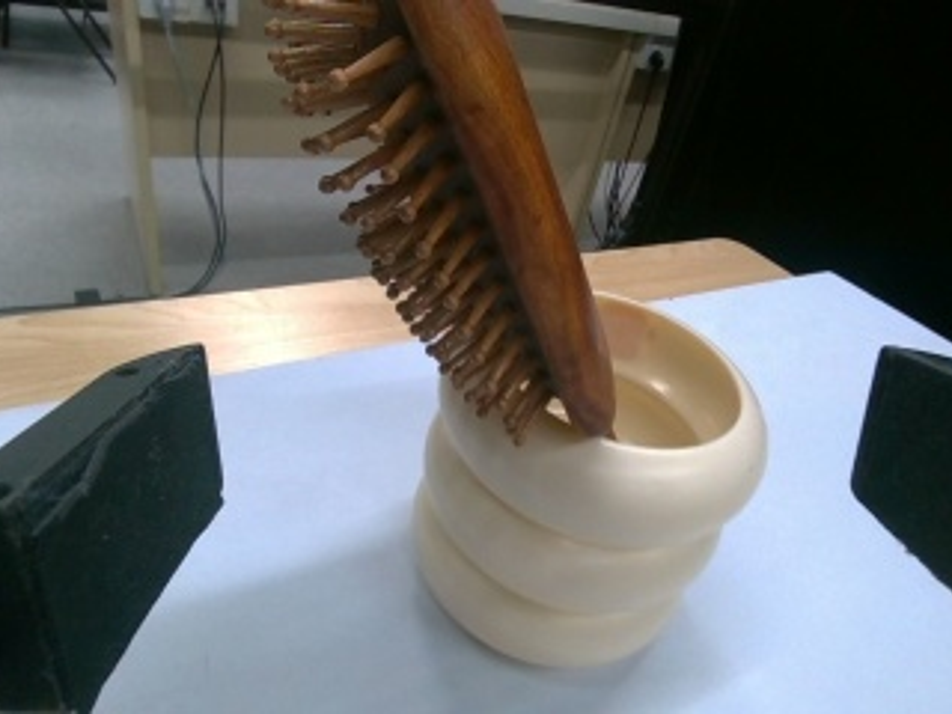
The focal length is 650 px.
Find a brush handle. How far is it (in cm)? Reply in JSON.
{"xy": [468, 66], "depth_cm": 9.4}
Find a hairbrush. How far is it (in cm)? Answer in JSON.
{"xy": [403, 63], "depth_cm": 10.2}
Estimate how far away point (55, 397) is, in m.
0.30
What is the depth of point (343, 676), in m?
0.20
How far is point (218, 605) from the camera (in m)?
0.21
